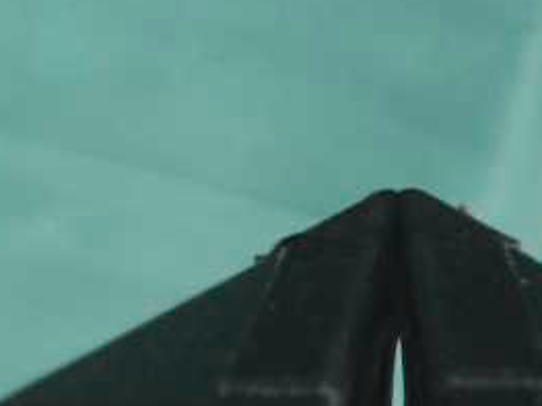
Question: Is pixel [73, 46] less than 10 inches from the camera? Yes or no?
Answer: No

Question: Depth reading at pixel [188, 29]? [inches]
Answer: Roughly 17.0 inches.

Question: Depth-wise, how much farther is pixel [419, 66] than pixel [246, 394]? [inches]
Answer: 13.1 inches farther.

